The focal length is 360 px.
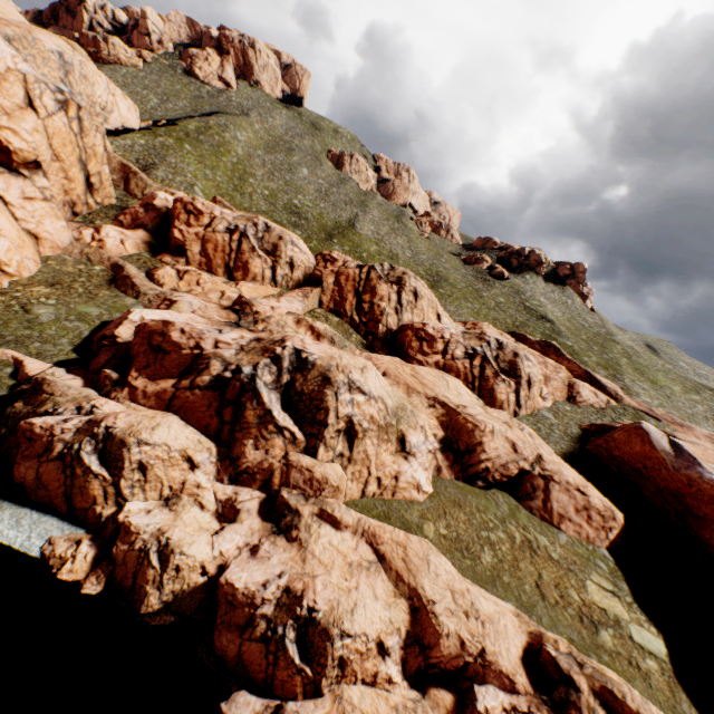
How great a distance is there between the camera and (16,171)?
31.7m

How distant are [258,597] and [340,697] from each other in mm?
4731

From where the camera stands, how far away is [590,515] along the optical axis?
1034 inches

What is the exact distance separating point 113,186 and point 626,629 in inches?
2475

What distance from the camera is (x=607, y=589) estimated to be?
22.5 meters

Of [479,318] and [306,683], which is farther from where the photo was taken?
[479,318]

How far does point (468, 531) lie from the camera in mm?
22688

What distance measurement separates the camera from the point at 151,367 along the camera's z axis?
2170 cm

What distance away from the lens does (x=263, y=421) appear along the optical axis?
19.6m

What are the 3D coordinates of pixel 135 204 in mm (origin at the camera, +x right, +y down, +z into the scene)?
(-27003, -18569, 43531)

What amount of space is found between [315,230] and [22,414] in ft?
177

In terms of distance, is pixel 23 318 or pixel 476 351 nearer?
pixel 23 318

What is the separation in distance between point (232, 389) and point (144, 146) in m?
56.5

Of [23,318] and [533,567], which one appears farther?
[23,318]

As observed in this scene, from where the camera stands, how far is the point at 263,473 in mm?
19266

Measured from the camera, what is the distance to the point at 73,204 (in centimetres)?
3888

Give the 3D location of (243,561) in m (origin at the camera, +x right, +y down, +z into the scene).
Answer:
(-5.06, 9.14, 15.94)

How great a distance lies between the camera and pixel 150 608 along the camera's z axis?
47.5 feet

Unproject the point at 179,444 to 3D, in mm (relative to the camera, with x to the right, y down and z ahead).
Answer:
(-8972, 4416, 18000)

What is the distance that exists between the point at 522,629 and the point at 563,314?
2737 inches

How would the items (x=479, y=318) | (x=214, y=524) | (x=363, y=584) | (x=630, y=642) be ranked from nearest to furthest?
1. (x=363, y=584)
2. (x=214, y=524)
3. (x=630, y=642)
4. (x=479, y=318)

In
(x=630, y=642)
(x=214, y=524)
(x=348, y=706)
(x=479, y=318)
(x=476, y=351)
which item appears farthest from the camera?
(x=479, y=318)

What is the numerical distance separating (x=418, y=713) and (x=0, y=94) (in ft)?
165
